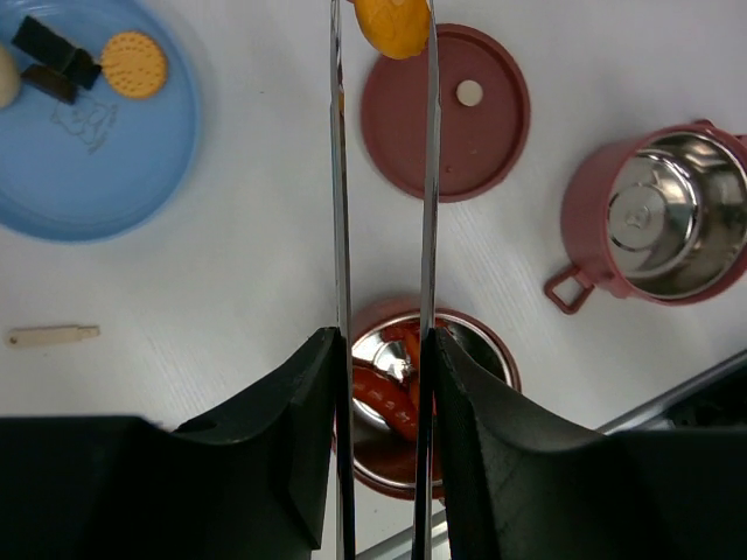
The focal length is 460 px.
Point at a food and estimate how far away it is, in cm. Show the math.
Position in the image: (133, 61)
Edges: (134, 32), (134, 98)
Span in the image = 98 − 32 = 66 px
Actual span ≈ 4.9 cm
Depth = focal length × actual span ÷ span in the image = 460 × 4.9 ÷ 66 = 34.2 cm
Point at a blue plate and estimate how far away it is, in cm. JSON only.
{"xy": [89, 168], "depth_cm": 36.3}
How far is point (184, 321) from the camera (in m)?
0.392
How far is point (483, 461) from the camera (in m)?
0.069
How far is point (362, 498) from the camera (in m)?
0.430
